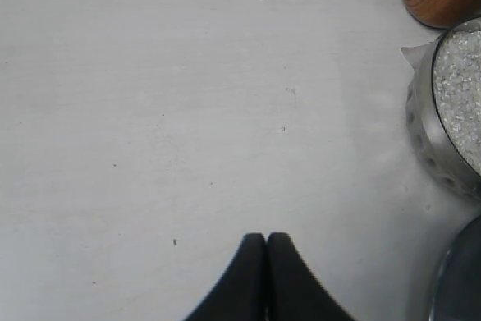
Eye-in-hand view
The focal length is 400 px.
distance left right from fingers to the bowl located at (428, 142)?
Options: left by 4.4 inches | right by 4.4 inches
right by 4.4 inches
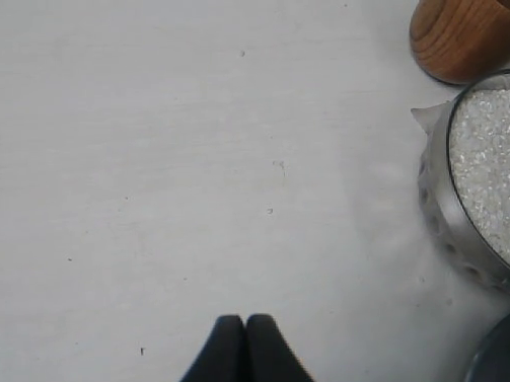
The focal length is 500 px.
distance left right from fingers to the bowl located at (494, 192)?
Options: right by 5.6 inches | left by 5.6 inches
right by 5.6 inches
